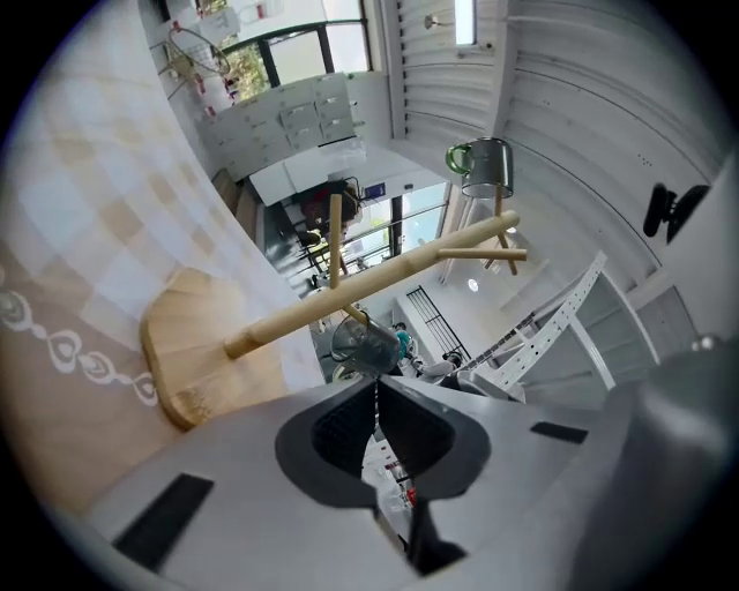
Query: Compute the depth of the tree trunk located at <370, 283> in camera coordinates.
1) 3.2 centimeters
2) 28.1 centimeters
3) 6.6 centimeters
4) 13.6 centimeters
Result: 4)
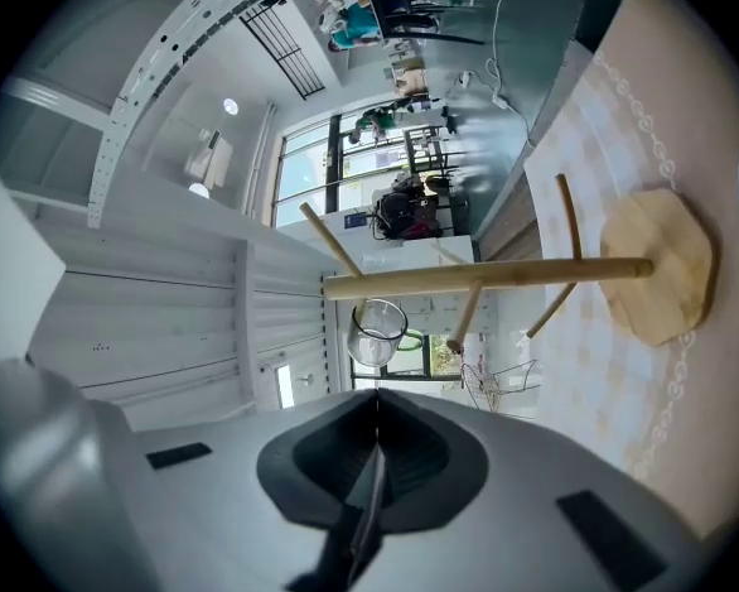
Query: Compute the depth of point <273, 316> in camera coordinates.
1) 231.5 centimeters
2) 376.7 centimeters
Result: 1)
